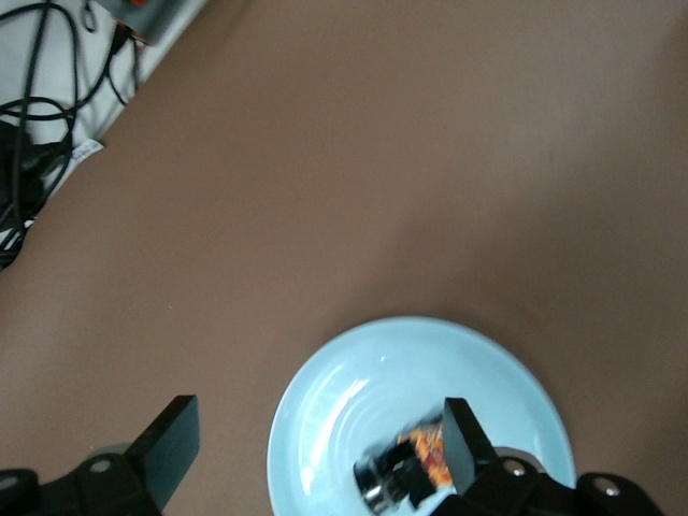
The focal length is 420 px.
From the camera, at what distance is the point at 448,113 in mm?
297

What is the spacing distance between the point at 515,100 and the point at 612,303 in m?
0.151

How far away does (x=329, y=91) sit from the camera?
316 millimetres

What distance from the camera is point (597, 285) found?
0.873ft

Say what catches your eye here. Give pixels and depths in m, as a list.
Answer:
- orange switch (413, 468): 0.248 m
- light blue plate (355, 376): 0.279 m

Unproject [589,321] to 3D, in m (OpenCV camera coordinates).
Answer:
(0.155, 0.038, 0.264)

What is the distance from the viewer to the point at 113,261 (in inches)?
13.07

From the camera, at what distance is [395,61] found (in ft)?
1.016

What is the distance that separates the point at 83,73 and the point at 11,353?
0.245 meters

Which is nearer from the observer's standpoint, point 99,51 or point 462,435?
point 462,435

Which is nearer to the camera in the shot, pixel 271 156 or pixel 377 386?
pixel 377 386

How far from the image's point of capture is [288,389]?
0.917 feet

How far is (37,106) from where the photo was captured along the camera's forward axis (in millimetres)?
368

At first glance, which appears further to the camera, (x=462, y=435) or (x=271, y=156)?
(x=271, y=156)

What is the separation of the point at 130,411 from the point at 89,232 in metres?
0.147

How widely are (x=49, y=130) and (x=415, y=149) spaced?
12.53 inches

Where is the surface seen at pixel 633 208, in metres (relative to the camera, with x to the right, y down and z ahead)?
(0.186, -0.035, 0.268)

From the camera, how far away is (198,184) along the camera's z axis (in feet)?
1.072
